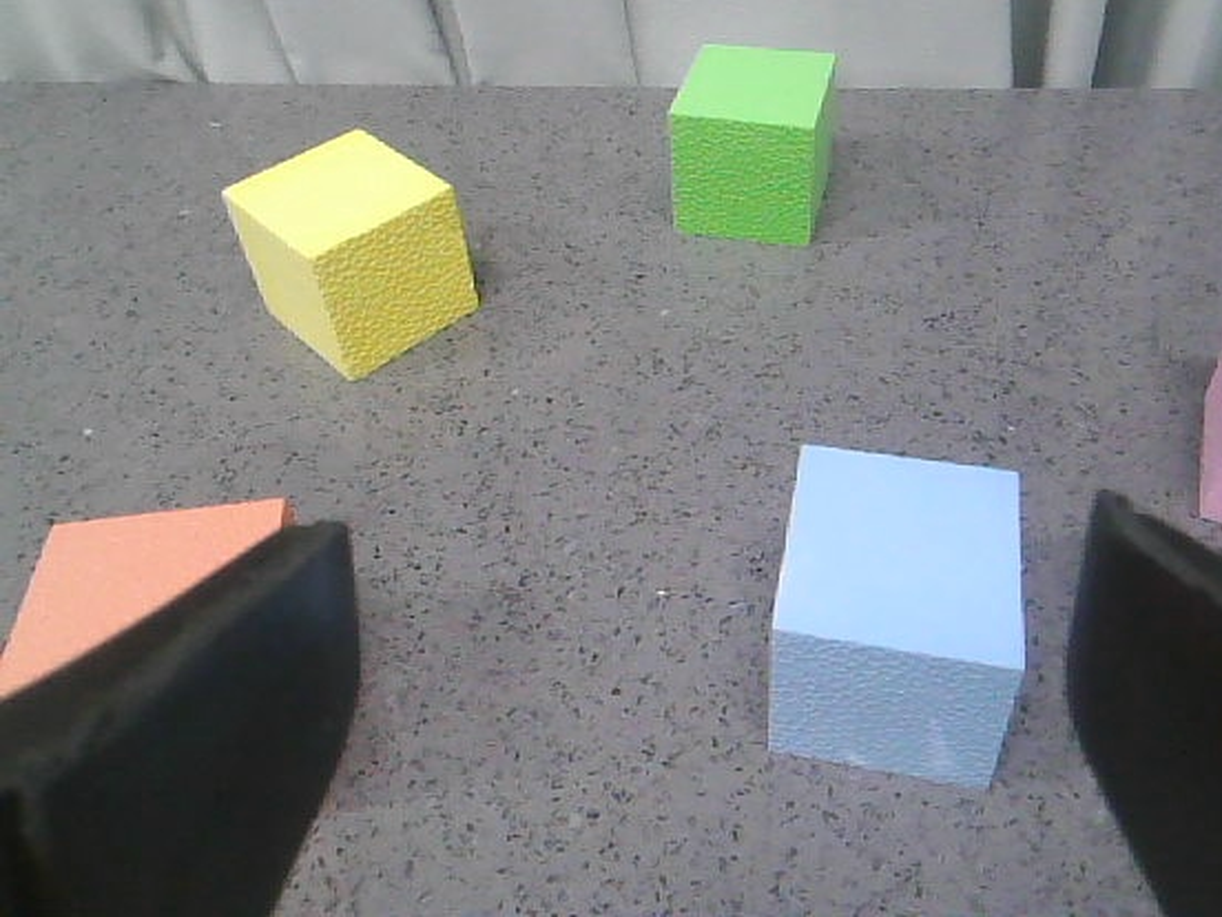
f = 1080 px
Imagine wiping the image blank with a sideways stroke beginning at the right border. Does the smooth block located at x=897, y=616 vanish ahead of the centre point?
yes
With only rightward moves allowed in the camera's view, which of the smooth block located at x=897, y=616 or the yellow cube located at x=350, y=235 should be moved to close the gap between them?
the yellow cube
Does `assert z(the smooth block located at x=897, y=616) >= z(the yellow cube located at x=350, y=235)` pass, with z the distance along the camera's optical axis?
no
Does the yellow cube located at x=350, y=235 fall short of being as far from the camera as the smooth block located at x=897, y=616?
no
